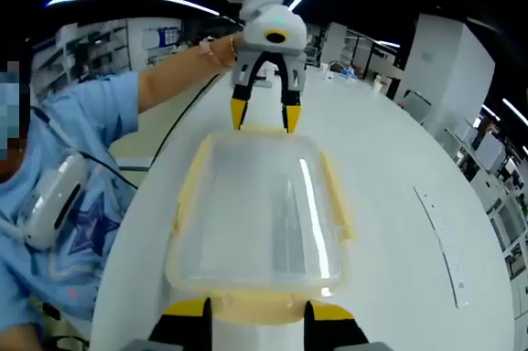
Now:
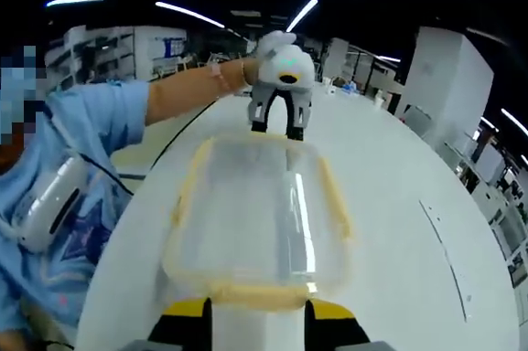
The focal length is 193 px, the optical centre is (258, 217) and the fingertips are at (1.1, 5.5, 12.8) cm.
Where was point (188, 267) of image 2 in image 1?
[190, 273]
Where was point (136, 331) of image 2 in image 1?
[144, 328]
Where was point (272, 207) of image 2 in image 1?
[269, 206]
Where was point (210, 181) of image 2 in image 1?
[209, 183]
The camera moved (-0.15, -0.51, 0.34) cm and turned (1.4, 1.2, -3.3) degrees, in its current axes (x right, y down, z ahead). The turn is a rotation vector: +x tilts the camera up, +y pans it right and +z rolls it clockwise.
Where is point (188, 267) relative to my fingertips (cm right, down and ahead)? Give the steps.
In image 1: (190, 273)
Lens distortion: small
With the camera's turn undone = (190, 273) rotated by (-1.4, -1.2, 3.3) degrees = (182, 274)
Shift in y = 274 - 267 = 7 px, too small to triangulate
Depth by eye ~ 17.2 cm
Right of the camera ~ -6.7 cm
Down from the camera ~ 4.8 cm
Offset = (right, down, depth) - fingertips = (-6.7, 4.8, 17.2) - (1.1, 5.5, 12.8) = (-7.8, -0.7, 4.4) cm
Between the fingers? no
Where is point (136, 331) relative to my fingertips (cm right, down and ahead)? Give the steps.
In image 1: (144, 328)
Lens distortion: too large to triangulate
Depth by eye ~ 14.2 cm
Right of the camera ~ -12.5 cm
Down from the camera ~ 11.7 cm
Offset = (right, down, depth) - fingertips = (-12.5, 11.7, 14.2) - (1.1, 5.5, 12.8) = (-13.6, 6.2, 1.4) cm
Between the fingers? no
